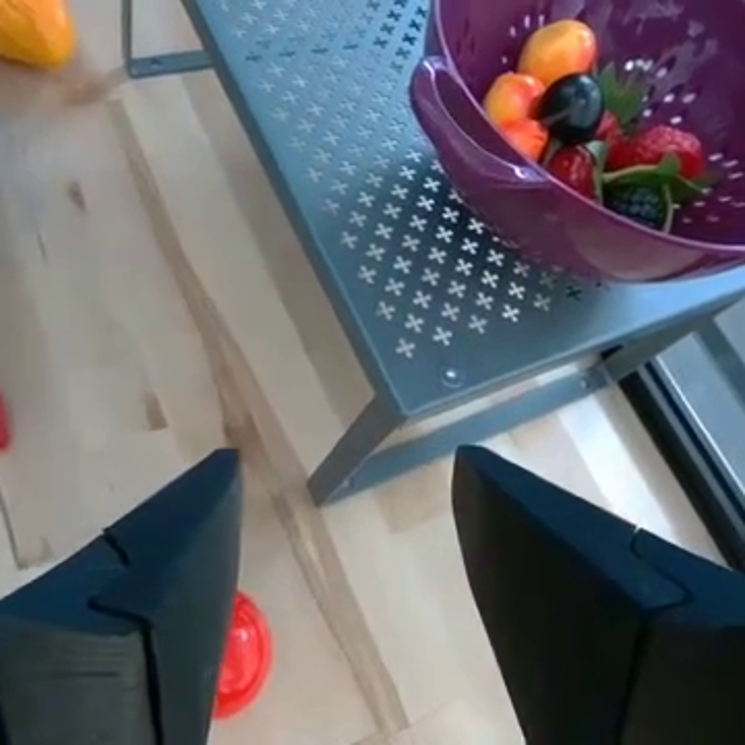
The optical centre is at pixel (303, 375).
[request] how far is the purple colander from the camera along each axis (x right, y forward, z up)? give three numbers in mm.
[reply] 172, 260, 111
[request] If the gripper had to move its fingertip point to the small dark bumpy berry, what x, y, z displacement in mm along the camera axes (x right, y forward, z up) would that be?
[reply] 115, 139, 81
